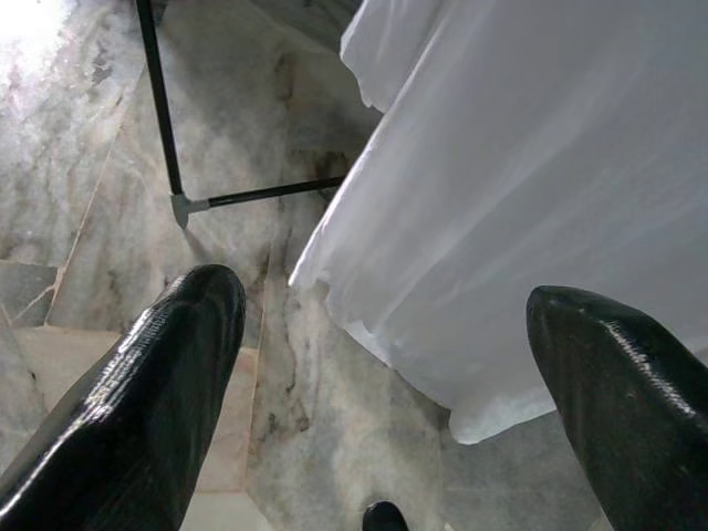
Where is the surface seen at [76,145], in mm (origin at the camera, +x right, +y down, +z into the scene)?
(-532, -224, 838)

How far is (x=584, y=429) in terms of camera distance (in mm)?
80

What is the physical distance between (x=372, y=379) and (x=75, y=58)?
2.902ft

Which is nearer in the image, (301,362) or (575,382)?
(575,382)

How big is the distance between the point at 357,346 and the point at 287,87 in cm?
63.5

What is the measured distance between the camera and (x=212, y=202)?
0.820m

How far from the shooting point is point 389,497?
722 mm

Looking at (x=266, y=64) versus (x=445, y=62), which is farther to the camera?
(x=266, y=64)

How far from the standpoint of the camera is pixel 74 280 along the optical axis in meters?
0.732

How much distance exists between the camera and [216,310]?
0.265ft

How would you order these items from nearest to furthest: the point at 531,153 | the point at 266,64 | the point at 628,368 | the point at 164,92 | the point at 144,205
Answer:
the point at 628,368 → the point at 531,153 → the point at 164,92 → the point at 144,205 → the point at 266,64

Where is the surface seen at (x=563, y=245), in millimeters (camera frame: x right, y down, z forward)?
(183, -18, 410)

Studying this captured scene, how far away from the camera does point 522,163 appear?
382mm

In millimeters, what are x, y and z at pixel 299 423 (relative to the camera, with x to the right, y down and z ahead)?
(-101, 256, 730)

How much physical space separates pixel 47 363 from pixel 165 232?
27.5 cm

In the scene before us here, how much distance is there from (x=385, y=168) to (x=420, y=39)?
139 mm

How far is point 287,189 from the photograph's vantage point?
0.884 meters

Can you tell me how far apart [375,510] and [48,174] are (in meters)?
0.802

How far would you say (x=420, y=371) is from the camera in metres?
0.767

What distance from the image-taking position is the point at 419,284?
577 mm

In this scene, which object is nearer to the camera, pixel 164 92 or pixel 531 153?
pixel 531 153

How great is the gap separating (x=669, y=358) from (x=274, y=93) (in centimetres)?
108.0

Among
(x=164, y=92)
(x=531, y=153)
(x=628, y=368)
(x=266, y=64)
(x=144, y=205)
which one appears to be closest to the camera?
(x=628, y=368)
